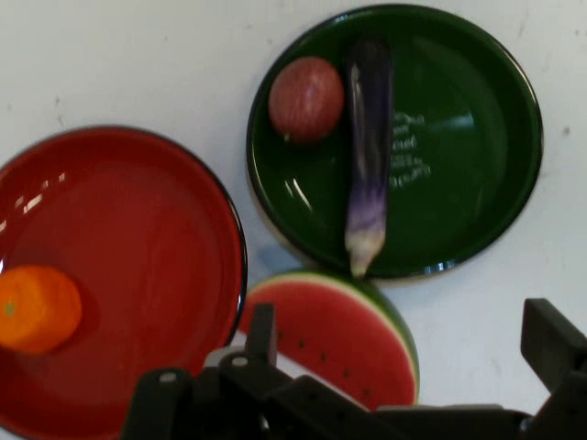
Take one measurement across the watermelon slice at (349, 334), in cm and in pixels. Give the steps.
Actual size ≈ 12.4 cm
Endpoints: (264, 281), (418, 377)
Size in pixels = √((418 − 264)² + (377 − 281)²) = 181 px
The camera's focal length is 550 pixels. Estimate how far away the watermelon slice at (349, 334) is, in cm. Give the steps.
Depth = focal length × actual size / size in pixels = 550 × 12.4 / 181 = 37.7 cm
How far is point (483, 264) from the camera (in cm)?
42.4
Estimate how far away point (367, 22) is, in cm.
46.3
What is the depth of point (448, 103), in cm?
46.0
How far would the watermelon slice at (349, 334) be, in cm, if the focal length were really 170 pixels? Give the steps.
Depth = focal length × actual size / size in pixels = 170 × 12.4 / 181 = 11.6 cm
